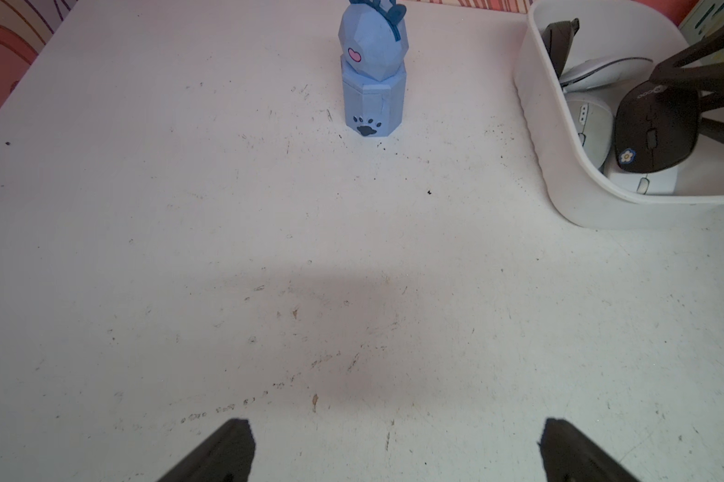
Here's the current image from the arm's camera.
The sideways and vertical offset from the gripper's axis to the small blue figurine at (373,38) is 1.7 centimetres left and 12.6 centimetres up.
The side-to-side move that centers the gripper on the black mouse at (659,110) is 23.5 centimetres right.
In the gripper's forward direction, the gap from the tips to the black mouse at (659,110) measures 24.0 centimetres.
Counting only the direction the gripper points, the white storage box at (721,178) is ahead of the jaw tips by 21.3 centimetres.
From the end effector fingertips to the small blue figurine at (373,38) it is 26.0 centimetres.
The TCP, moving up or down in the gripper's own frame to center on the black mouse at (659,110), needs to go 7.7 centimetres up.
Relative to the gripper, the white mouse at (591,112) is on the right.
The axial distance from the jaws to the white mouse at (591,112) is 26.6 centimetres.
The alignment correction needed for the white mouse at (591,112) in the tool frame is 19.0 centimetres right and 7.5 centimetres up.
